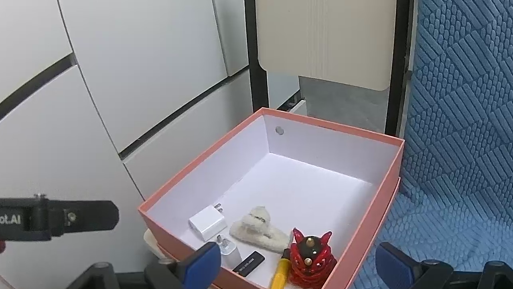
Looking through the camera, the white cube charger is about 505 millimeters away.
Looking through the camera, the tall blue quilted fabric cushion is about 381 millimeters away.
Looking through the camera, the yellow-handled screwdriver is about 435 millimeters away.
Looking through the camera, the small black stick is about 465 millimeters away.
